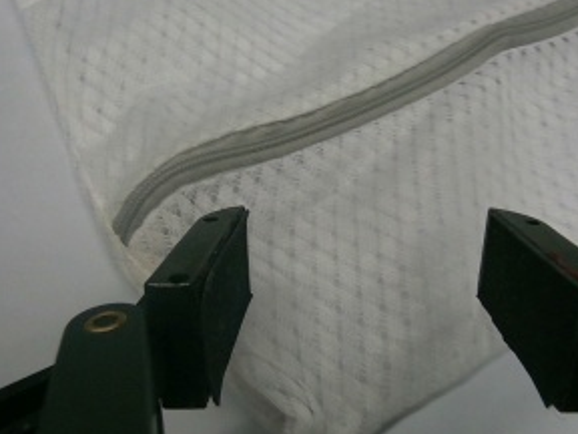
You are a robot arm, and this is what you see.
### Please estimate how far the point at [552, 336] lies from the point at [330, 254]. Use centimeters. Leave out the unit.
6.5

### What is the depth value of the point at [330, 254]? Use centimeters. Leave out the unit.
12.4

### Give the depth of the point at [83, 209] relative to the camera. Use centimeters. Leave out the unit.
13.9

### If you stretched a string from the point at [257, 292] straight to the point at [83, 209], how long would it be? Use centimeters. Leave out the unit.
6.3

